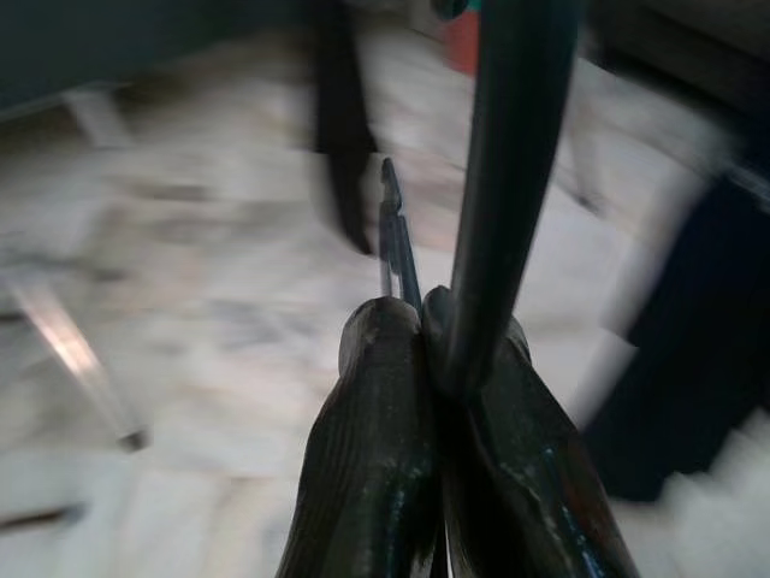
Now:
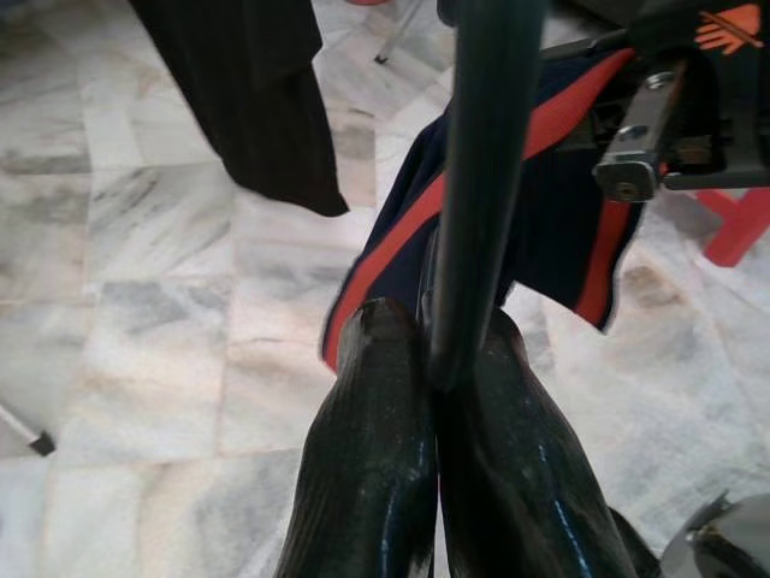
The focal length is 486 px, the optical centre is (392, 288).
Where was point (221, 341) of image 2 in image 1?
[309, 366]
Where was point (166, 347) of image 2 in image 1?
[256, 365]
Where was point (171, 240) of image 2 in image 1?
[272, 267]
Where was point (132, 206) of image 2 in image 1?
[242, 234]
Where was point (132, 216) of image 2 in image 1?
[241, 243]
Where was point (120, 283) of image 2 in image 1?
[223, 301]
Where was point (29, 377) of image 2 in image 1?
[132, 376]
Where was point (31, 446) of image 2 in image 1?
[121, 441]
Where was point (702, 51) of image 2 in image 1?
moved
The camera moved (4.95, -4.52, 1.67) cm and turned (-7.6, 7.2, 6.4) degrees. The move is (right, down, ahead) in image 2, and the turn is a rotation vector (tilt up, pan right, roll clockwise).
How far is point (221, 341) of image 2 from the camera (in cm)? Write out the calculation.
In image 1: (309, 366)
Lens distortion: small
Without the rotation = (309, 366) rotated by (7.6, -7.2, -6.4) degrees = (252, 315)
Disparity in x = 252 - 221 = 31 px
Pixels from centre = 252 - 392 = -140 px
Depth = (focal length * move right - pixels from centre * move ahead) / disparity = (486 * 4.95 - (-140) * 1.67) / 31 = (2405.7 - (-233.8)) / 31 = 2639.5 / 31 = 85.1 cm
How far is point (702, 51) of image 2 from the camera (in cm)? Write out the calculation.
In image 1: it moved, so can't triangulate
Depth ≈ 12.0 cm
